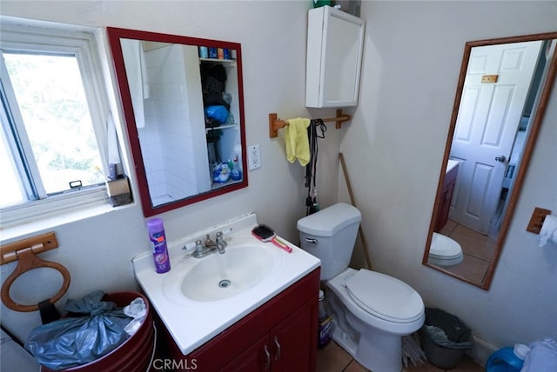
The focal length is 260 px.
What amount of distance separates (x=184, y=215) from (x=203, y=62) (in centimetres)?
67

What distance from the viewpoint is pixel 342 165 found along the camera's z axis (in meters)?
1.91

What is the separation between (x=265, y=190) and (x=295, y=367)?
35.0 inches

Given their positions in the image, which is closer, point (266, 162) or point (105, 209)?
point (105, 209)

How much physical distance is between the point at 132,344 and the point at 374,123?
5.37 feet

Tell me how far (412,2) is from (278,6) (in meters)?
0.72

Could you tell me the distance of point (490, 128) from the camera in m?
1.34

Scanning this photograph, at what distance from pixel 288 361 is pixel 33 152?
4.26ft

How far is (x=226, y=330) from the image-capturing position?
0.87 m

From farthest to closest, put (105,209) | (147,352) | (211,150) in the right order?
1. (211,150)
2. (105,209)
3. (147,352)

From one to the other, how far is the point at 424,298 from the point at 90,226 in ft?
6.30

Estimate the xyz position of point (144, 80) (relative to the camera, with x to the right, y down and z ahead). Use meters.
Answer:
(-0.50, -0.40, 0.97)

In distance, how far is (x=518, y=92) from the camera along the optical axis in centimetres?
121

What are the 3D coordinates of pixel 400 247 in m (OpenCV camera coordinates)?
(0.83, 0.41, 1.76)

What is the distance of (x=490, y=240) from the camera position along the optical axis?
1.40m

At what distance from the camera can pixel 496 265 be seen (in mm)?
1393

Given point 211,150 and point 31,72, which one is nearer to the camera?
point 31,72

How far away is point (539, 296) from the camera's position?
1298mm

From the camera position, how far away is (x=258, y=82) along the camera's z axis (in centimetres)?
130

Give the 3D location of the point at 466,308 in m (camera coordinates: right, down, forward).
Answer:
(1.12, 0.74, 1.56)

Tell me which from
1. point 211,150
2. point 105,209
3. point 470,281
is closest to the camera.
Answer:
point 105,209

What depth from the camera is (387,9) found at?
1.46 m
